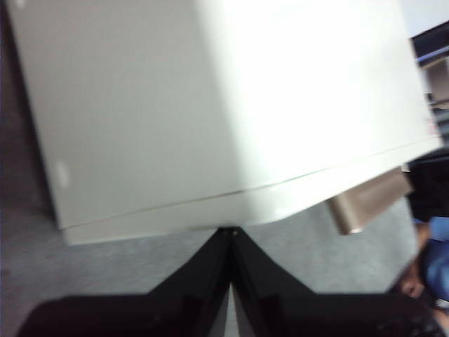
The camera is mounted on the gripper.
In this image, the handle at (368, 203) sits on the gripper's right.
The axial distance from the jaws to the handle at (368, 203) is 0.07m.
